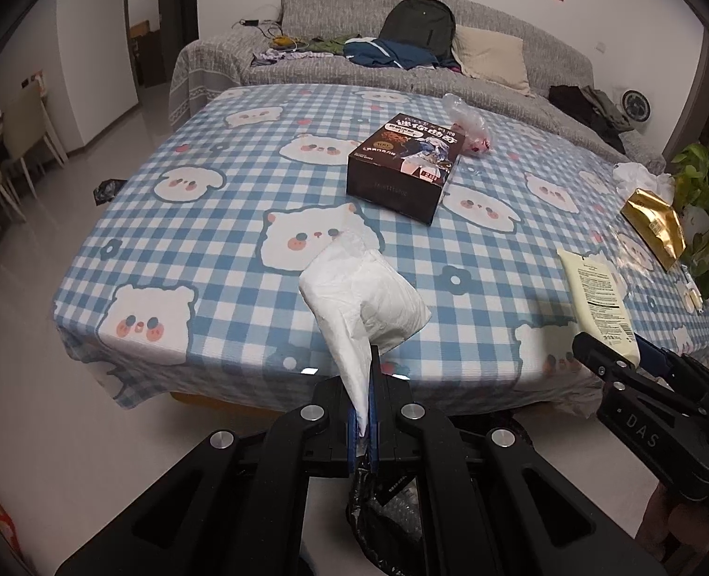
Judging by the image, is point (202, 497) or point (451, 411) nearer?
point (202, 497)

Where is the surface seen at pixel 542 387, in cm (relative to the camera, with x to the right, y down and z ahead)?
(16.1, 8.6, 19.9)

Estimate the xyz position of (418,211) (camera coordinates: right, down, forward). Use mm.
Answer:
(59, -71, 255)

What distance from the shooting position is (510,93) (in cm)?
93.2

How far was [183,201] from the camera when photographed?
0.858 feet

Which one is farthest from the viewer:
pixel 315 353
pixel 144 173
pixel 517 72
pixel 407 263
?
pixel 517 72

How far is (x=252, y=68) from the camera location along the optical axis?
0.794 metres

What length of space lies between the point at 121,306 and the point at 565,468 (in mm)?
953

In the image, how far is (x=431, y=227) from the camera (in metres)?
0.262

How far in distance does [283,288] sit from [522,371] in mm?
192

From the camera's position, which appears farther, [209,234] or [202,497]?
[209,234]

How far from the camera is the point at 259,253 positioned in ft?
0.747

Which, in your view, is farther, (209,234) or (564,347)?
(209,234)

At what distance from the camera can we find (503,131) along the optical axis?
45.9 centimetres

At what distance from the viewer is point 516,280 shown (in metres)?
0.235

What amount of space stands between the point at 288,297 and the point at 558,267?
0.888 ft

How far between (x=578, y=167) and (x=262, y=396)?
2.281ft

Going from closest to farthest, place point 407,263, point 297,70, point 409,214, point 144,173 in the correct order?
point 407,263 → point 409,214 → point 144,173 → point 297,70

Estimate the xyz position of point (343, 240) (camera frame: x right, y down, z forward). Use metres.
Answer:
(-0.005, -0.022, 0.129)

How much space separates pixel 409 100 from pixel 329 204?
0.395m

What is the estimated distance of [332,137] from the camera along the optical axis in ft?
1.159

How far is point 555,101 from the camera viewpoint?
41.21 inches

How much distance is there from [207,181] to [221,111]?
9.91 inches
